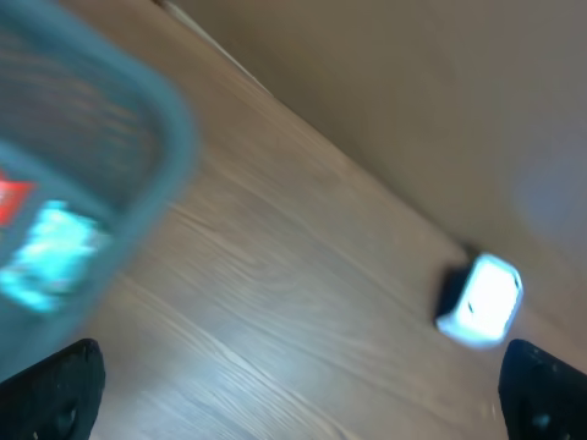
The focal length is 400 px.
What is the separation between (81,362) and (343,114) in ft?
2.033

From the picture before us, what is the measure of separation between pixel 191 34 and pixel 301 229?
0.379m

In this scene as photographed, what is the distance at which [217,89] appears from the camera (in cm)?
65.3

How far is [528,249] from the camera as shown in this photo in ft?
2.163

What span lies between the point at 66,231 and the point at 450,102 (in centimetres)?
51.9

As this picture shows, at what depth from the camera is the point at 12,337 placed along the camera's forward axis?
42.4cm

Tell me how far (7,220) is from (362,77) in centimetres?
49.8

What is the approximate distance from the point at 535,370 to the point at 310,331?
51.6cm

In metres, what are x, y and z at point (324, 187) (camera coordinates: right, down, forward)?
(0.052, -0.054, 0.666)

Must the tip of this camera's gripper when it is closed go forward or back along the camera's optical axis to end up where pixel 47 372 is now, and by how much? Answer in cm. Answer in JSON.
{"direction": "back", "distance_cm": 1.9}

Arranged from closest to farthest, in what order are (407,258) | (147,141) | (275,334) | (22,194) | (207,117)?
(147,141) → (22,194) → (275,334) → (207,117) → (407,258)

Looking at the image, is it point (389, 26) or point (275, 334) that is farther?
point (275, 334)

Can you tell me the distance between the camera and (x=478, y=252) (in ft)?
2.399

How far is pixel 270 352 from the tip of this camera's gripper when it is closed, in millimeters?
477

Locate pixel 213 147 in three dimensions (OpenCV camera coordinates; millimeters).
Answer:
(-124, -113, 616)

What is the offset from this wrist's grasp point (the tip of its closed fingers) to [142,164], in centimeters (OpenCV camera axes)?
(-13.6, -8.5, 26.5)

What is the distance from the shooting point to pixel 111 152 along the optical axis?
15.13 inches

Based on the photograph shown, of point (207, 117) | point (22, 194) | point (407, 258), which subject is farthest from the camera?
point (407, 258)

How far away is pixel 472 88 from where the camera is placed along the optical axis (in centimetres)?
50.7

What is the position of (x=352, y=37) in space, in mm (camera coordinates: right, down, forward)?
(82, -253, 547)

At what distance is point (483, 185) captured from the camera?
61.1 centimetres

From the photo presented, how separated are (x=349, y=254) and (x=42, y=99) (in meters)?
0.456

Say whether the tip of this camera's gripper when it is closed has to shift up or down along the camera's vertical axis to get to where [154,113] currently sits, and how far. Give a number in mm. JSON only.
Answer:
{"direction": "up", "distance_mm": 115}

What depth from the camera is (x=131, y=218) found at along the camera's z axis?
268mm

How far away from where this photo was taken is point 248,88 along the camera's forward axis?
67.6cm

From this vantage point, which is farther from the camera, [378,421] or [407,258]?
[407,258]

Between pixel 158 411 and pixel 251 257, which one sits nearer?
pixel 158 411
